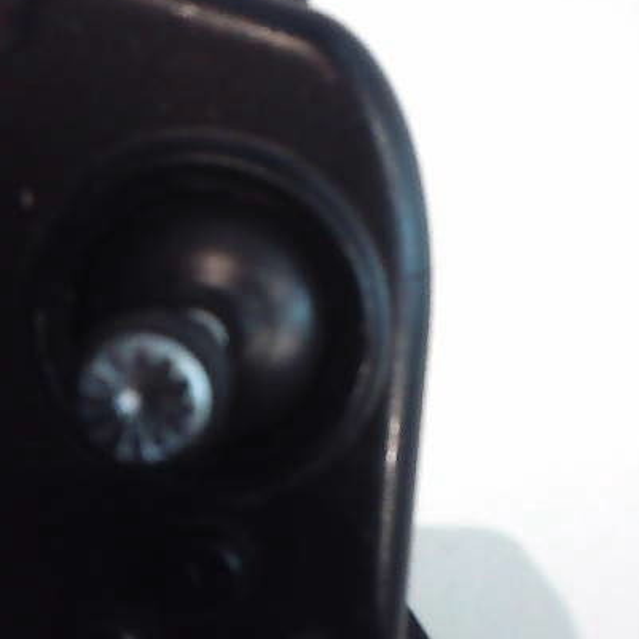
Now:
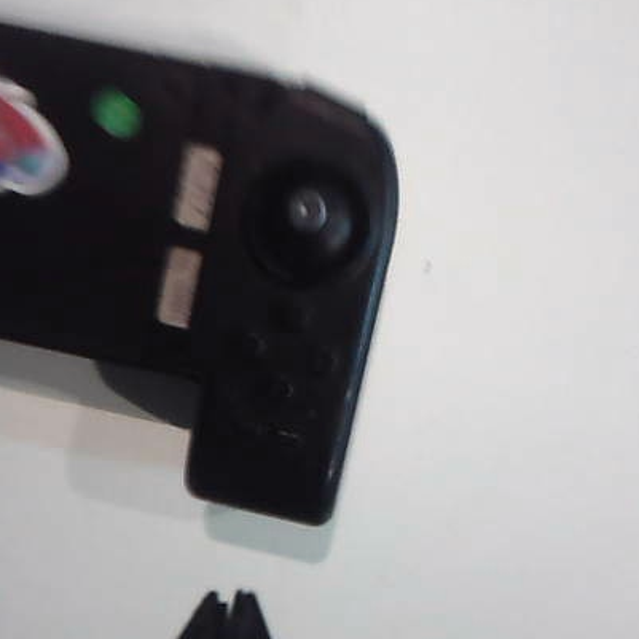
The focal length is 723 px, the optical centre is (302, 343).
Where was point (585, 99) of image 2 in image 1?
out of view
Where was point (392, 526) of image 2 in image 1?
out of view
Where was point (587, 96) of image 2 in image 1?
out of view
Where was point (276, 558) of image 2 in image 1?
out of view
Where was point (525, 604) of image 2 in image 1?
out of view
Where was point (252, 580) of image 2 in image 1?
out of view
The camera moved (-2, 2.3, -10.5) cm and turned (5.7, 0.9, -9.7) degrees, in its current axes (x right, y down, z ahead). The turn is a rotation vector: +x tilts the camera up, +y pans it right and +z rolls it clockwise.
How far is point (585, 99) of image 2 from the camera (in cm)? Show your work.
Match in image 1: out of view, so can't triangulate
Estimated depth ≈ 19.0 cm
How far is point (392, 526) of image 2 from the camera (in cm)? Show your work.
Match in image 1: out of view, so can't triangulate
Estimated depth ≈ 21.8 cm
